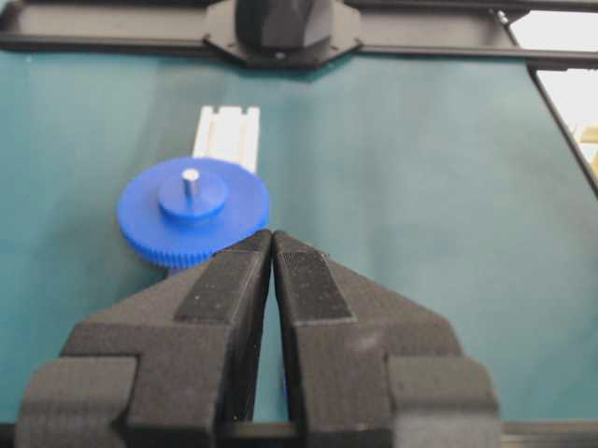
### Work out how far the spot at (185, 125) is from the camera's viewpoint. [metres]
0.661 m

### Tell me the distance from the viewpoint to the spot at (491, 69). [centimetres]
77.7 cm

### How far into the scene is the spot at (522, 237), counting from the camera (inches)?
21.4 in

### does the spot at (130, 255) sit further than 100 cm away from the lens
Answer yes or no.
no

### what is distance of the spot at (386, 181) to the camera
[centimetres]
59.6 cm

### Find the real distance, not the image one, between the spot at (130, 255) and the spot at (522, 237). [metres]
0.352 m

